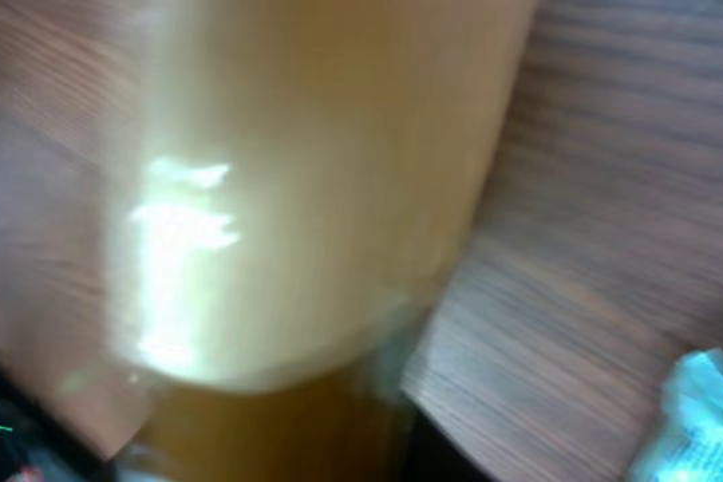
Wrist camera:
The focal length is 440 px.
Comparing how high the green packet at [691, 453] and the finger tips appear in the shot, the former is lower.
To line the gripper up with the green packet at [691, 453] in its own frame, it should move 123 millimeters right and 48 millimeters down.
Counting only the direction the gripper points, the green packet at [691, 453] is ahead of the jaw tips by 26 millimeters.
